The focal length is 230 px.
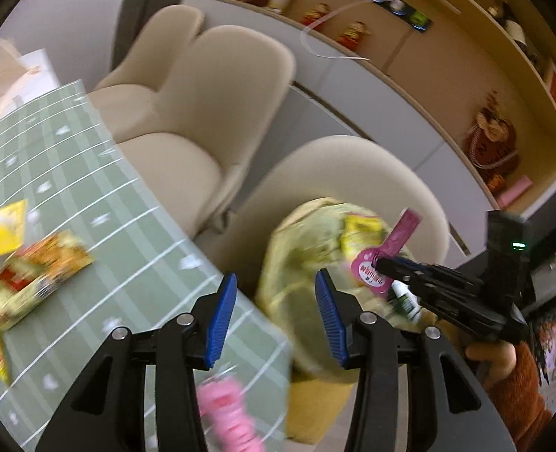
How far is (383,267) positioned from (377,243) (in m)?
0.048

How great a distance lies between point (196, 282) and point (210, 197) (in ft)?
1.681

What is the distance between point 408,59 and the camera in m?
0.589

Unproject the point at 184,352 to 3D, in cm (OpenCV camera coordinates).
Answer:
(-3.0, 4.1, 6.0)

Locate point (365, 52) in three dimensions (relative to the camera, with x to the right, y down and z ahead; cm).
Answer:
(36.1, -70.2, 66.0)

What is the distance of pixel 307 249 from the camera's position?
0.233 metres

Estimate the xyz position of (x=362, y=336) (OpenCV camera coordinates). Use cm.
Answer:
(3.0, 4.0, 7.0)

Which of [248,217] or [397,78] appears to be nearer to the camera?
[248,217]

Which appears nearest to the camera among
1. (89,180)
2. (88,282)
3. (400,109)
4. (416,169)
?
(88,282)

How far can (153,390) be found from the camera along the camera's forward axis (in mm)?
125

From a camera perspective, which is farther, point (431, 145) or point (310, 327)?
point (431, 145)

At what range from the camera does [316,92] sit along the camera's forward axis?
63.5 cm

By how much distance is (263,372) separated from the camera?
175 mm

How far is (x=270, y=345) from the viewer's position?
0.193 meters

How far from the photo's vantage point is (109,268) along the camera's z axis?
160 mm

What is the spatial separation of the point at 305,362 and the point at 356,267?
0.123 m

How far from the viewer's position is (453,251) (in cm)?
65.0

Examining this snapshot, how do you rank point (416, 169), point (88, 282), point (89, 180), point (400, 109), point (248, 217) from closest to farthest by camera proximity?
point (88, 282) < point (89, 180) < point (248, 217) < point (400, 109) < point (416, 169)

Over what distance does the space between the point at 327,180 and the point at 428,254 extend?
0.239 m

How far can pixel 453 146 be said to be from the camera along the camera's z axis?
1.603 ft

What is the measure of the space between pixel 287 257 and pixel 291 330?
7.9 cm

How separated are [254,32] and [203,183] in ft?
1.714

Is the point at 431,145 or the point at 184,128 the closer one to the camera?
the point at 431,145
